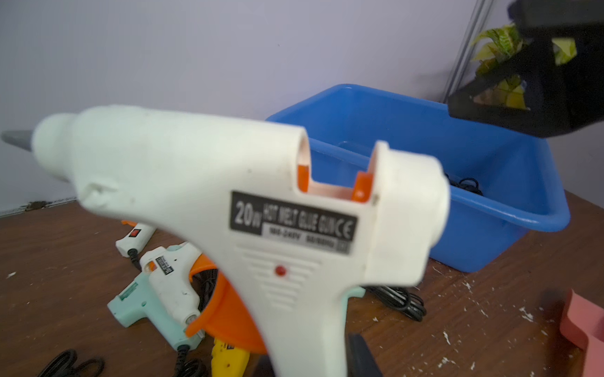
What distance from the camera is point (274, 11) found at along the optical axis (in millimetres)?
429

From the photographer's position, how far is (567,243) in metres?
0.37

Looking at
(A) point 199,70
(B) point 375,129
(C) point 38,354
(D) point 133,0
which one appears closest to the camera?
(C) point 38,354

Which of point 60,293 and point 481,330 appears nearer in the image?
point 481,330

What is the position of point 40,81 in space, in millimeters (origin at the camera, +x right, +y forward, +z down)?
(-379, 366, -145)

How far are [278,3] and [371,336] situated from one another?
49.7 cm

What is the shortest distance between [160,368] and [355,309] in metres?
0.21

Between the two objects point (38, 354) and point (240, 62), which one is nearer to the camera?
point (38, 354)

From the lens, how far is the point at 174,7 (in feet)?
1.24

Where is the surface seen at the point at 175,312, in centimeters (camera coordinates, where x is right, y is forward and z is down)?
(-12.6, 23.0, 11.7)

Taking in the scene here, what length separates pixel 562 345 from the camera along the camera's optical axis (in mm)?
247

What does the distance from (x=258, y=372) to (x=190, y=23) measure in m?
0.47

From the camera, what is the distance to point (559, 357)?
0.24m

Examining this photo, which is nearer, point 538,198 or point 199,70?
point 538,198

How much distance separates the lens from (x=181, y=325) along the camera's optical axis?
0.23 metres

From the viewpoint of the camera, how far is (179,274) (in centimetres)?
25.2

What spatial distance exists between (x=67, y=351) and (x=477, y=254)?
473mm

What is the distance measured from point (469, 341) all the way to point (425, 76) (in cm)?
60.6

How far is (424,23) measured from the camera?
0.56 meters

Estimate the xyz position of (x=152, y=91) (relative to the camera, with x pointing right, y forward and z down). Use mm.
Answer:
(-254, 420, -153)

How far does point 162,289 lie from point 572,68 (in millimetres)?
385

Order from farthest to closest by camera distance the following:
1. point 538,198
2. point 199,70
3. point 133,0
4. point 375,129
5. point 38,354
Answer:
point 375,129 > point 199,70 > point 133,0 > point 538,198 > point 38,354

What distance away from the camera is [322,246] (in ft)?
0.15
